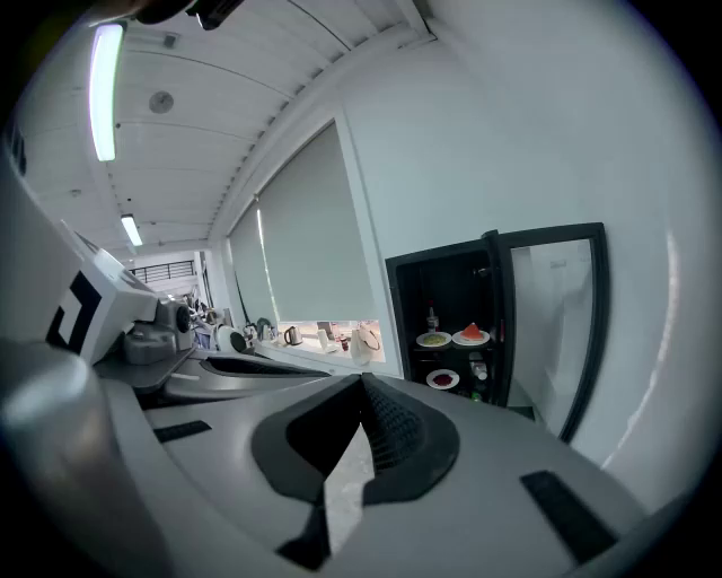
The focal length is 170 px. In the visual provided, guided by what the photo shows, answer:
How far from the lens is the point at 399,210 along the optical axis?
3.004 feet

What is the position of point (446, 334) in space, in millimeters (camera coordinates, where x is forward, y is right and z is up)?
(688, 366, -192)

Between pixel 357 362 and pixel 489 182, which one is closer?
pixel 489 182

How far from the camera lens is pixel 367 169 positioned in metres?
0.973

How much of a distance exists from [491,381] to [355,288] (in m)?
1.099

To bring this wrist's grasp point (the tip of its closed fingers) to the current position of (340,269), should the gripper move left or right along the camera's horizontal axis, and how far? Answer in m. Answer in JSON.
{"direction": "left", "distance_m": 0.182}

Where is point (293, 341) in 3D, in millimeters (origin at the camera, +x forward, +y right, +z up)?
(1869, -795, -592)

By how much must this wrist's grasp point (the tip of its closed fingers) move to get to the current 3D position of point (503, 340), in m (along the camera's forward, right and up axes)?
(0.295, 0.417, -0.091)

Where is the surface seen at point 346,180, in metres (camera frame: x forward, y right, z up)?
(1.247, -0.124, 0.903)

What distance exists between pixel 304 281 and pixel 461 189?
1.613m

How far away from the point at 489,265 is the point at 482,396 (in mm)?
631

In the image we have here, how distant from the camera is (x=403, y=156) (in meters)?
0.828

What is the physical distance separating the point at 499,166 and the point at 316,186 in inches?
57.24

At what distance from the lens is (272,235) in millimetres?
2025

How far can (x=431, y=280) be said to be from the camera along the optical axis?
0.818 metres

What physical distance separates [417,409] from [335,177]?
1628mm

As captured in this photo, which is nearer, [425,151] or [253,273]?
[425,151]

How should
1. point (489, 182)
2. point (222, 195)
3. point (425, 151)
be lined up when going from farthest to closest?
point (222, 195), point (425, 151), point (489, 182)

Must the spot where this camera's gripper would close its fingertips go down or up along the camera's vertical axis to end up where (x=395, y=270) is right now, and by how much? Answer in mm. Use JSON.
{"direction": "up", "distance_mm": 126}

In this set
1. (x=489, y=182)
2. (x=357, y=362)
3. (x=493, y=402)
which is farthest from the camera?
(x=357, y=362)

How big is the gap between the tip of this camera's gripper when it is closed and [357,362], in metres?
1.236

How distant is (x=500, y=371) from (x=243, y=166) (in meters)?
3.246

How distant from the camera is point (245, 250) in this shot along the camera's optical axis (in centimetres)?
265.9

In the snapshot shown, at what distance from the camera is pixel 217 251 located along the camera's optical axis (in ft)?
10.509

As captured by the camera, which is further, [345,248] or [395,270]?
[345,248]

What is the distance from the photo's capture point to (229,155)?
154.8 centimetres

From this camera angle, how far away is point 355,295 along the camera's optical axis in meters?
1.412
